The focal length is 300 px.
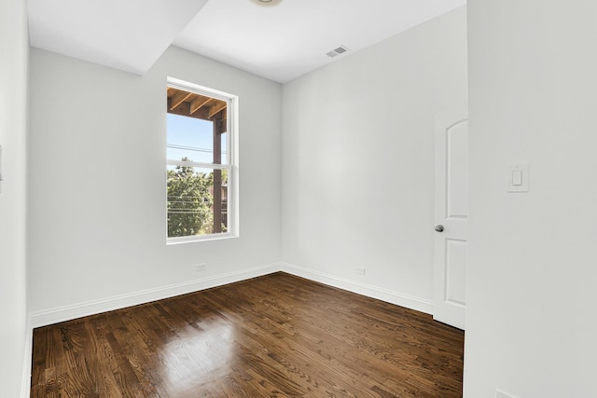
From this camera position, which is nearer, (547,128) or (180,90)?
(547,128)

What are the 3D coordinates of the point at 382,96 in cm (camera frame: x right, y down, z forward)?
(96, -117, 340)

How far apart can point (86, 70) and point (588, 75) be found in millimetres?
3733

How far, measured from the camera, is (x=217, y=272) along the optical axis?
3.94 metres

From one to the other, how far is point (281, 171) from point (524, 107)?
11.9 feet

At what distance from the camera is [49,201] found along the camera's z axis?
2732mm

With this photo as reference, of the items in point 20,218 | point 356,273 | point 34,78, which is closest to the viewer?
point 20,218

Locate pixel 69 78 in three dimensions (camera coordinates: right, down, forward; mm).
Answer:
(-2178, -1144, 2840)

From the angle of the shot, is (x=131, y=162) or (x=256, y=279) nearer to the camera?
(x=131, y=162)

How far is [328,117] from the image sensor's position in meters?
4.00

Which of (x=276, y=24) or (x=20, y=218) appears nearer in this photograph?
(x=20, y=218)

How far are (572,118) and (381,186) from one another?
2257 millimetres

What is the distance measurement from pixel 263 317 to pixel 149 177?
1972mm

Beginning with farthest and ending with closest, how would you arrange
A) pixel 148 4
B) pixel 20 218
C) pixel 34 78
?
pixel 34 78 → pixel 148 4 → pixel 20 218

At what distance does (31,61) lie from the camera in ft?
8.64

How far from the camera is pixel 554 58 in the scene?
47.3 inches

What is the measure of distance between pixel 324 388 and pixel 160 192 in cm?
267

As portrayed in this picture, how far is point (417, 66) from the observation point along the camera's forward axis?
3.11 metres

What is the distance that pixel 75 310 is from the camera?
2.85 m

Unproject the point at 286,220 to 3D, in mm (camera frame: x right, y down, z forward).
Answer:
(-180, 332, 4617)

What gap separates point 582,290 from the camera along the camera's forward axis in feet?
3.75

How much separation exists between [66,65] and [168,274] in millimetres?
2344

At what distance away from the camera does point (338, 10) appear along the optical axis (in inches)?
112
